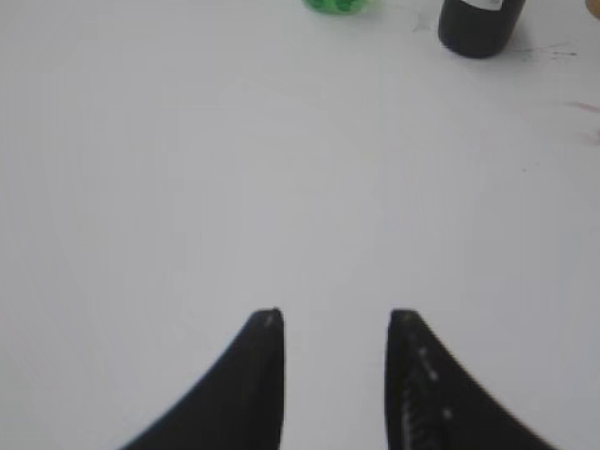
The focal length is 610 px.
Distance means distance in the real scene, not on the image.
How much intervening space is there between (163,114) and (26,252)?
13.1cm

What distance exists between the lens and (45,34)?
0.47 meters

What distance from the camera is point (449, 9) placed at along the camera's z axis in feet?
1.51

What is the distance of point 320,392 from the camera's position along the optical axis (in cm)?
31.2

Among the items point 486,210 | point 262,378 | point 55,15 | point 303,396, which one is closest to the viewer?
point 262,378

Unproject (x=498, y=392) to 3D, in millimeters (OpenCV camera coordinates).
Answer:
(102, 86, 315)

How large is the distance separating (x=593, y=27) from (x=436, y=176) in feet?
0.79

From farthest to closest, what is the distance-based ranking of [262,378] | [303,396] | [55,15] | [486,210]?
[55,15] > [486,210] > [303,396] > [262,378]

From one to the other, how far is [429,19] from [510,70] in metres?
0.09

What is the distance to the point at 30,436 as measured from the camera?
29.5cm

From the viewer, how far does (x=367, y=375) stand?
31.8 cm

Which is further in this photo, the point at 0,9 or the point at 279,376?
the point at 0,9

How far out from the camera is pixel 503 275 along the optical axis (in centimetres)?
35.7

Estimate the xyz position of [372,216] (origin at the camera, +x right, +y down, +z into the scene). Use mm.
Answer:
(46, -5, 380)

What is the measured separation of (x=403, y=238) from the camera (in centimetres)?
37.0

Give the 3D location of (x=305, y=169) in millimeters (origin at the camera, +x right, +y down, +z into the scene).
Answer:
(4, -37, 402)

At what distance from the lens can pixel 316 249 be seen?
1.194 ft

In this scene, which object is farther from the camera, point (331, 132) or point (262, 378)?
point (331, 132)

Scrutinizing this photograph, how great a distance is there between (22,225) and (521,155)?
0.32 meters

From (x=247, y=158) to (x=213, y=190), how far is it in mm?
35

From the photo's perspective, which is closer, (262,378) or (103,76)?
(262,378)

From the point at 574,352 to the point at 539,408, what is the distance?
4.1 centimetres

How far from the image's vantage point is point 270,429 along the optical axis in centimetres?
10.3
